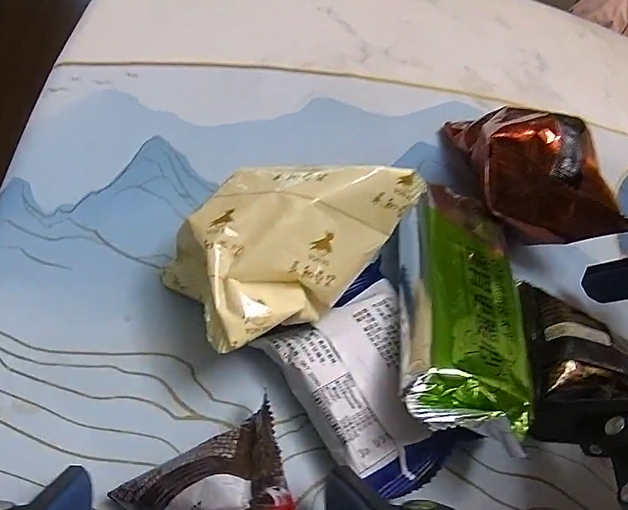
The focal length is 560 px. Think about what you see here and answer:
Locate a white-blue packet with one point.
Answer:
(334,361)

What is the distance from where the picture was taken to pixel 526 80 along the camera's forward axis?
366 mm

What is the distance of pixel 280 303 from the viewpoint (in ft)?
0.54

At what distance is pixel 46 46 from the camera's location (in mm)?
1482

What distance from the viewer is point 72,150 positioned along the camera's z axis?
0.775 ft

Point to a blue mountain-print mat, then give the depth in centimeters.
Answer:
(80,263), 20.2 centimeters

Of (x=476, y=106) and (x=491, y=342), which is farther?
(x=476, y=106)

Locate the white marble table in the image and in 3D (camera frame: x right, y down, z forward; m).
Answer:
(290, 10), at (-0.010, -0.163, 0.350)

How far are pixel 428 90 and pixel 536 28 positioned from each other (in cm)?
19.7

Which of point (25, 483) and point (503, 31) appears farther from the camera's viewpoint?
point (503, 31)

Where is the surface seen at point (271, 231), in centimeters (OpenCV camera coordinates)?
(-1.2, -0.7, 16.6)

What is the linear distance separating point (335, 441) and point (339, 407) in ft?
0.04

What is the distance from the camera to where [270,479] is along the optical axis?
0.443ft

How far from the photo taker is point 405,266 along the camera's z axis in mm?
199

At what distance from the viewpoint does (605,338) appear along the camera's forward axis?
0.20m

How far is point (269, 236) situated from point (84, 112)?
0.15 meters

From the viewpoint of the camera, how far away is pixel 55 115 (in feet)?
0.82

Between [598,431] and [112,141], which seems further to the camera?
[112,141]

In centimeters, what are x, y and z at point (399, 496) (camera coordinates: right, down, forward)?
(2.9, 7.5, 16.5)

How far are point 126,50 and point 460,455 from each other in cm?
26.4
